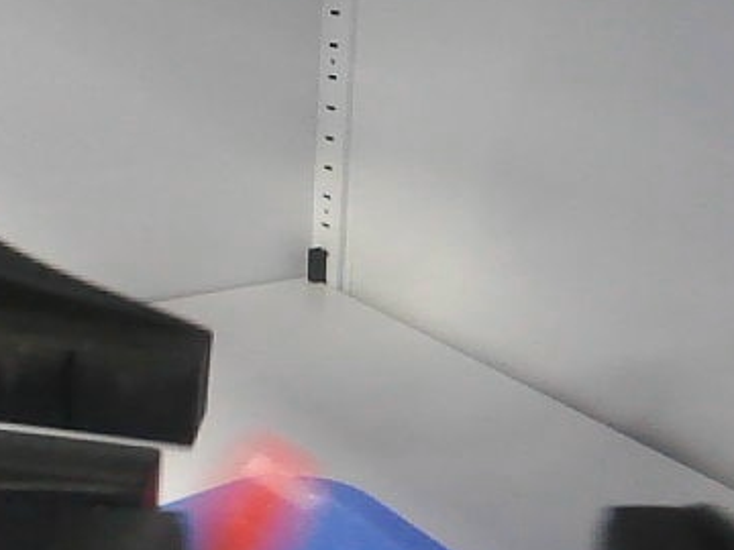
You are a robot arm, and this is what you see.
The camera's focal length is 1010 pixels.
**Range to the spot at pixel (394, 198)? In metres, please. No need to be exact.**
Approximately 0.63 m

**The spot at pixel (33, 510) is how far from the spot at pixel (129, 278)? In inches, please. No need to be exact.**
Approximately 19 in

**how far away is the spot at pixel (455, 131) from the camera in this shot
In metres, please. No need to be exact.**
Approximately 0.58 m

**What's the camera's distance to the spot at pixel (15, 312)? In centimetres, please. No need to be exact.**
Approximately 18 cm

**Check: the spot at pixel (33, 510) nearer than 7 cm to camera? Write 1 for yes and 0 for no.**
0

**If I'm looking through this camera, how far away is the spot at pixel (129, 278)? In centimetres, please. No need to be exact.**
Approximately 63 cm

